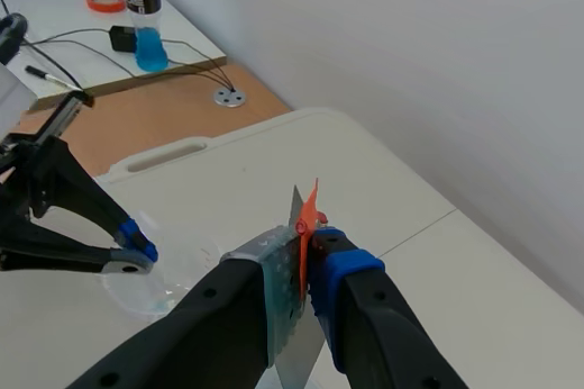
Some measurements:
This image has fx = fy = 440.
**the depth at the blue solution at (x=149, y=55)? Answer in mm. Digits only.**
979

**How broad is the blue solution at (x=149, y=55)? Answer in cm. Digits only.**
5.9

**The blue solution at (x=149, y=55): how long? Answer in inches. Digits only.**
3.5

